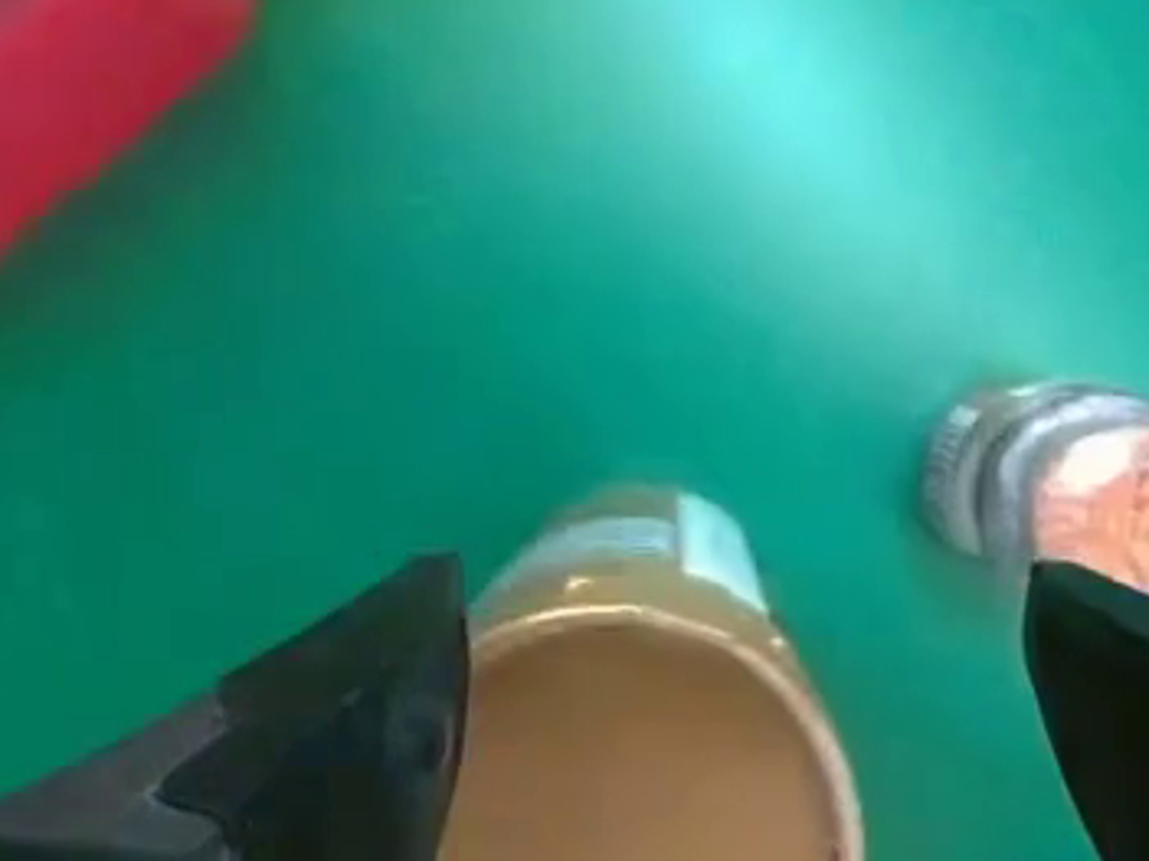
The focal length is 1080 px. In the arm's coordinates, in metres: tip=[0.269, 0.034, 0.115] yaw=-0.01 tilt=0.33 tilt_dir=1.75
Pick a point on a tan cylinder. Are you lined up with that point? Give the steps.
Tan cylinder: pixel (639, 774)
Spot straight below the gripper: (737, 486)
Gap right in the image ~ -0.012 m
Gap up in the image ~ -0.019 m
Image right, in the arm's axes = (cos(yaw), sin(yaw)) = (cos(-0.01), sin(-0.01)) = (1.000, -0.010)
Image up, in the arm's axes = (-sin(yaw), cos(yaw)) = (0.010, 1.000)
Move = gap right * image right + gap up * image up = -0.012 * (1.000, -0.010) + (-0.019) * (0.010, 1.000) = (-0.012, -0.019) m
New position = tip + move = (0.269, 0.034) + (-0.012, -0.019) = (0.257, 0.015) m
Distance to move = sqrt((-0.012)**2 + (-0.019)**2) = 0.022 m
Lined up (within 0.02 m)? 0.022 >= 0.02, so no
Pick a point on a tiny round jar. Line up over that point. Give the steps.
Tiny round jar: pixel (1075, 479)
Spot straight below the gripper: (737, 486)
Gap right in the image ~ 0.052 m
Gap up in the image ~ 0.008 m
Image right, in the arm's axes = (cos(yaw), sin(yaw)) = (cos(-0.01), sin(-0.01)) = (1.000, -0.010)
Image up, in the arm's axes = (-sin(yaw), cos(yaw)) = (0.010, 1.000)
Move = gap right * image right + gap up * image up = 0.052 * (1.000, -0.010) + 0.008 * (0.010, 1.000) = (0.052, 0.007) m
New position = tip + move = (0.269, 0.034) + (0.052, 0.007) = (0.321, 0.041) m
Distance to move = sqrt(0.052**2 + 0.007**2) = 0.052 m
Already lined up (within 0.02 m)? 0.052 >= 0.02, so no
